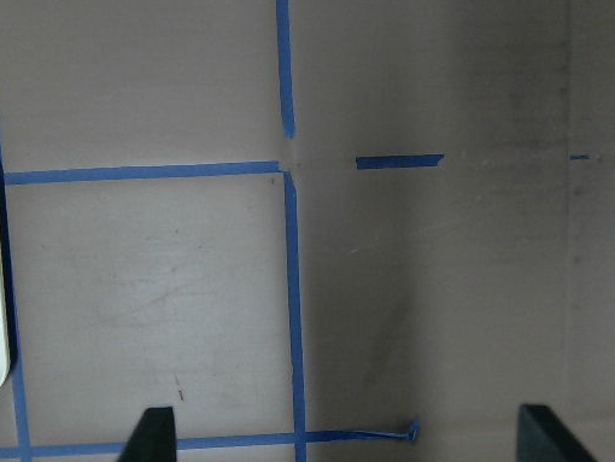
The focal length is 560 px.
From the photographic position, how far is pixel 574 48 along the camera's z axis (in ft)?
1.499

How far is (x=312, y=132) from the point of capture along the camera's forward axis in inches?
18.11

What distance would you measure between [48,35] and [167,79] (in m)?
0.100

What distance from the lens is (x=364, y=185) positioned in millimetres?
468

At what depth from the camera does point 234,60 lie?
0.449 m

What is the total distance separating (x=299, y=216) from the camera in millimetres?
470

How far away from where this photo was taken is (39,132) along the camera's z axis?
0.453 metres

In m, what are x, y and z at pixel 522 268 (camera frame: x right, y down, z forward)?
(0.186, 0.032, 0.483)

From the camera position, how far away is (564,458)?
4.73 inches

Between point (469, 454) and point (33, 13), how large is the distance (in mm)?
527

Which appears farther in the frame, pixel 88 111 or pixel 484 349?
pixel 484 349

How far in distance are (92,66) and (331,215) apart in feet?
0.753

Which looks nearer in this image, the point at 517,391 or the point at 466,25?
the point at 466,25

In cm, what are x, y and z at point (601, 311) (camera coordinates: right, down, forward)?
(25.8, 7.1, 49.2)

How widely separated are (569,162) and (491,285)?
12.4cm

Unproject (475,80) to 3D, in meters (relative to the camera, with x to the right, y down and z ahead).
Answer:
(0.140, -0.125, 0.458)

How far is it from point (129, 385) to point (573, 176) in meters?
0.420

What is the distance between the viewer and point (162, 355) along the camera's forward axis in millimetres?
485

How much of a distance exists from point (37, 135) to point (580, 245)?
1.529 feet

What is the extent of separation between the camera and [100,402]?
489 mm

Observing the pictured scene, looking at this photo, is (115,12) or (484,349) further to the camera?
(484,349)
